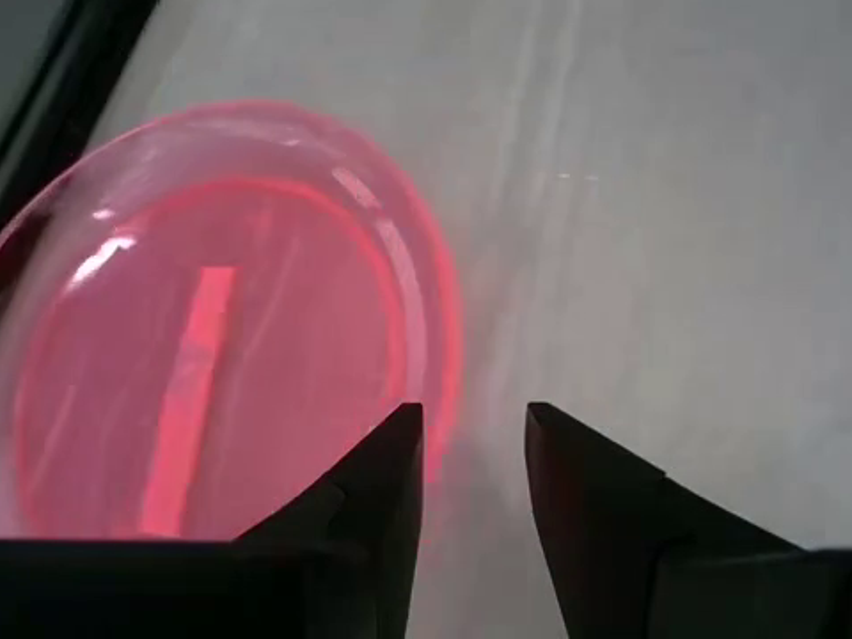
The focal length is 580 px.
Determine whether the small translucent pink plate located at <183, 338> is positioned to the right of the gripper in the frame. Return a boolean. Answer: false
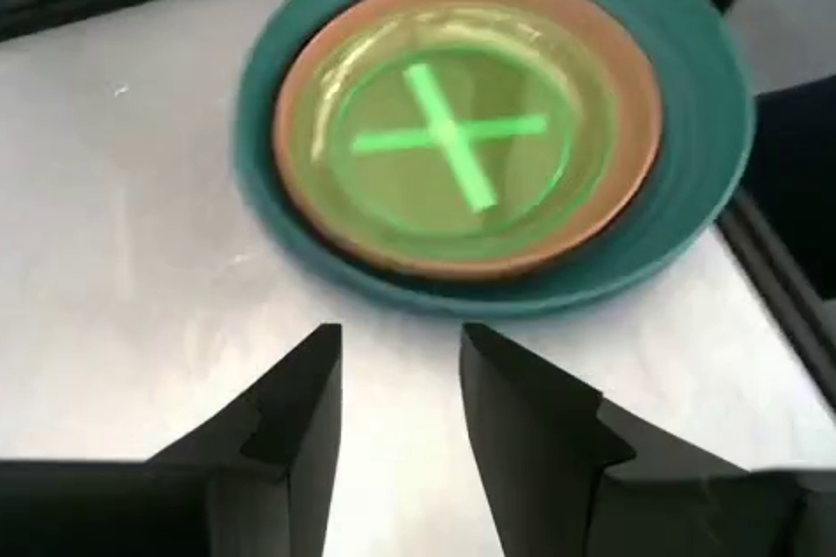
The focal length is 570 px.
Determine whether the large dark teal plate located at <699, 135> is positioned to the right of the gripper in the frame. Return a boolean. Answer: true
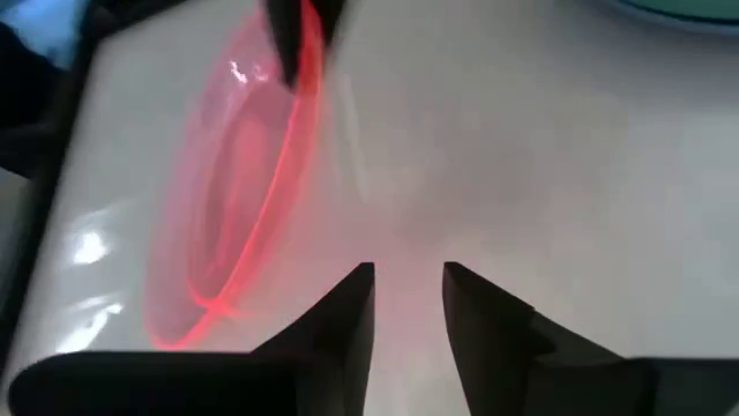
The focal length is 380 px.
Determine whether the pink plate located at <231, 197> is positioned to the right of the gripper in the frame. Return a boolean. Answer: false
